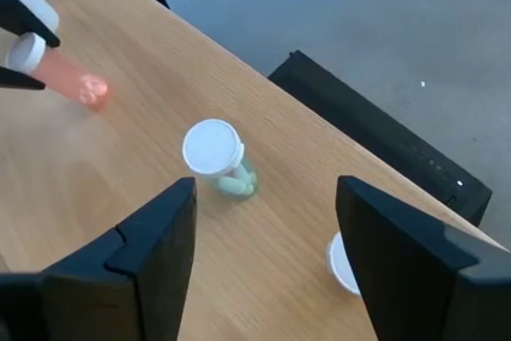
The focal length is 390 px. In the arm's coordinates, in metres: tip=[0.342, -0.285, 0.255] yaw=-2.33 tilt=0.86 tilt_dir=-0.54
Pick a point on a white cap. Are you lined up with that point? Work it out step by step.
White cap: at (212, 147)
Going straight down, the gripper lands at: (308, 252)
Error right in the picture ≈ -0.034 m
Error up in the picture ≈ 0.038 m
Picture right, in the arm's axes = (cos(yaw), sin(yaw)) = (cos(-2.33), sin(-2.33)) = (-0.688, -0.725)
Picture up, in the arm's axes = (-sin(yaw), cos(yaw)) = (0.725, -0.688)
Move = error right × picture right + error up × picture up = -0.034 × (-0.688, -0.725) + 0.038 × (0.725, -0.688) = (0.051, -0.001) m
Target = tip + move = (0.342, -0.285) + (0.051, -0.001) = (0.393, -0.286) m
Distance to move = √(0.051² + (-0.001)²) = 0.051 m
Lined up (within 0.02 m)? 0.051 ≥ 0.02, so no
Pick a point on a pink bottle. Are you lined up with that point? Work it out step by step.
Pink bottle: at (34, 59)
Going straight down, the gripper lands at: (308, 252)
Error right in the picture ≈ -0.164 m
Error up in the picture ≈ 0.119 m
Picture right, in the arm's axes = (cos(yaw), sin(yaw)) = (cos(-2.33), sin(-2.33)) = (-0.688, -0.725)
Picture up, in the arm's axes = (-sin(yaw), cos(yaw)) = (0.725, -0.688)
Move = error right × picture right + error up × picture up = -0.164 × (-0.688, -0.725) + 0.119 × (0.725, -0.688) = (0.199, 0.037) m
Target = tip + move = (0.342, -0.285) + (0.199, 0.037) = (0.541, -0.248) m
Distance to move = √(0.199² + 0.037²) = 0.202 m
Lined up (within 0.02 m)? 0.202 ≥ 0.02, so no
